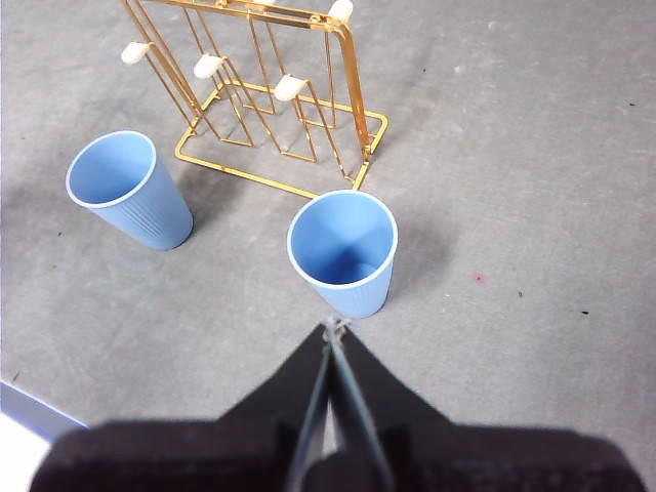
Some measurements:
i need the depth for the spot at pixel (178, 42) 25.5 in
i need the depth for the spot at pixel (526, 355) 15.1 in
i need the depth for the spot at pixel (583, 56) 20.5 in
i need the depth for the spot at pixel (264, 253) 18.5 in
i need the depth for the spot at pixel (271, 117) 21.8 in
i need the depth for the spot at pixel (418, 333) 16.0 in
